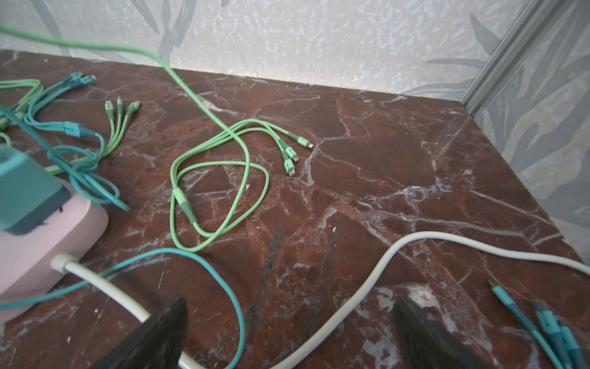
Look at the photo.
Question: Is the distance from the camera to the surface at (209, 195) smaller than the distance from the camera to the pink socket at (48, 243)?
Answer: No.

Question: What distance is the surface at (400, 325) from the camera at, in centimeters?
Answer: 8.7 cm.

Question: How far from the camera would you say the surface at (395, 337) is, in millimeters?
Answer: 156 mm.

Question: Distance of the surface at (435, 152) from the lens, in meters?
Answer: 0.292 m.

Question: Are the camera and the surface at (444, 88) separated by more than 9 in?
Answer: Yes.

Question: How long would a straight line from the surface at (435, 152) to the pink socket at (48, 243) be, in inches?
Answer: 16.3 in.

